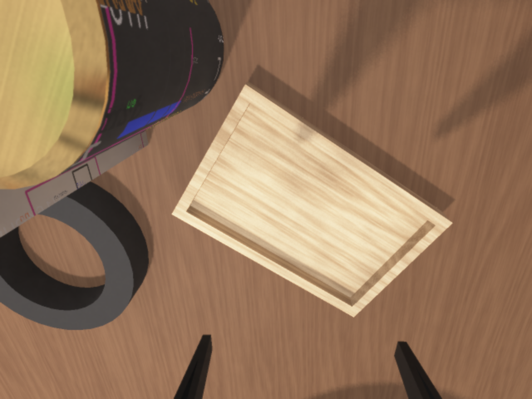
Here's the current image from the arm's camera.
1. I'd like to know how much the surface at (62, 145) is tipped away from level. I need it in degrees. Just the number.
45
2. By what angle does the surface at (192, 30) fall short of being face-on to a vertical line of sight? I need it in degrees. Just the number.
90
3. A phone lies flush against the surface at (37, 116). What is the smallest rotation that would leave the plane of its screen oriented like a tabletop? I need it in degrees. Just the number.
0
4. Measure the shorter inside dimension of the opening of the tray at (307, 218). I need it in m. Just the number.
0.075
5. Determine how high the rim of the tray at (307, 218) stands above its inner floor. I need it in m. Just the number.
0.009
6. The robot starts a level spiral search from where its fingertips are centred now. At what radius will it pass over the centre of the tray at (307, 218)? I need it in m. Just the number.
0.007
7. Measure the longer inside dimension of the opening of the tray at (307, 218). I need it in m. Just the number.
0.125
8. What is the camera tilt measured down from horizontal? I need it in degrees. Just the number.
65
